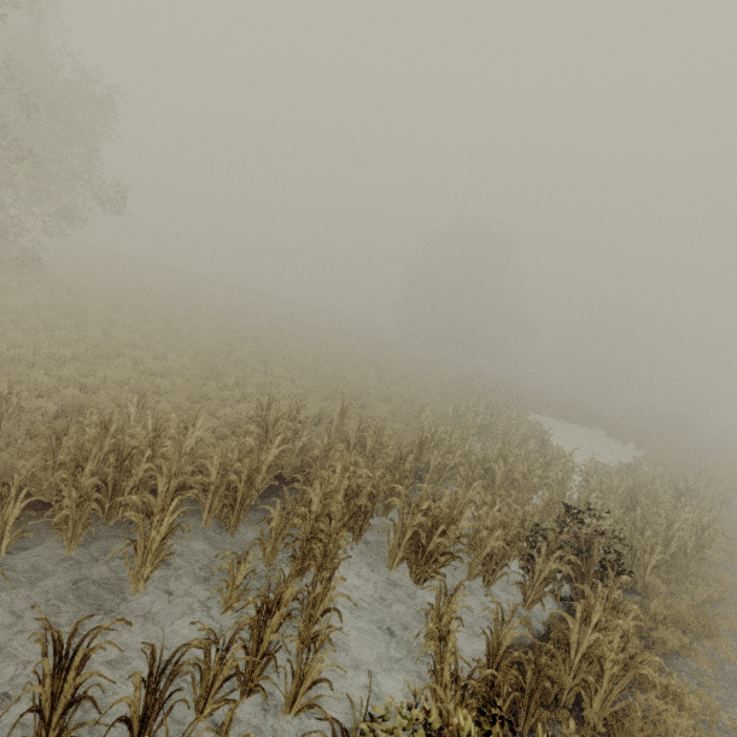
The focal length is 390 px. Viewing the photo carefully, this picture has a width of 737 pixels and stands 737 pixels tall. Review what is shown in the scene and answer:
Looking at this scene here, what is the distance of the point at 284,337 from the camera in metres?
27.9

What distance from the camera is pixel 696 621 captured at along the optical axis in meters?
8.84

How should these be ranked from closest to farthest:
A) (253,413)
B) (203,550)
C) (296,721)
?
(296,721)
(203,550)
(253,413)

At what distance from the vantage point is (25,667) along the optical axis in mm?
4277

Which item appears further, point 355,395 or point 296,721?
point 355,395

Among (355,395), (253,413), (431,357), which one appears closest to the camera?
(253,413)

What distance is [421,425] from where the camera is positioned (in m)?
16.2

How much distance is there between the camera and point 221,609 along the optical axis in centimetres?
576

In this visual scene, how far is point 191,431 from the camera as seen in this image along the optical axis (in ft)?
24.0

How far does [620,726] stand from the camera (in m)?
5.34

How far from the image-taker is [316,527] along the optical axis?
652 cm

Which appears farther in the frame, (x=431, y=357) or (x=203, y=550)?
(x=431, y=357)

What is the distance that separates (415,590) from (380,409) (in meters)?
9.30

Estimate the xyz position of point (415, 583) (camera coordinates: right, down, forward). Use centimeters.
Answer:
(91, 420, 756)

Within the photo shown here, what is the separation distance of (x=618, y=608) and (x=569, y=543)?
5.90 ft

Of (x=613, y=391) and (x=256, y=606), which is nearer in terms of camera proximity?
(x=256, y=606)

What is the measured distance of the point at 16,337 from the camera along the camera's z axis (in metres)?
11.4

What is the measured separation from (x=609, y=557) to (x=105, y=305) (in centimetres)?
2174

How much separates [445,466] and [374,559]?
479cm
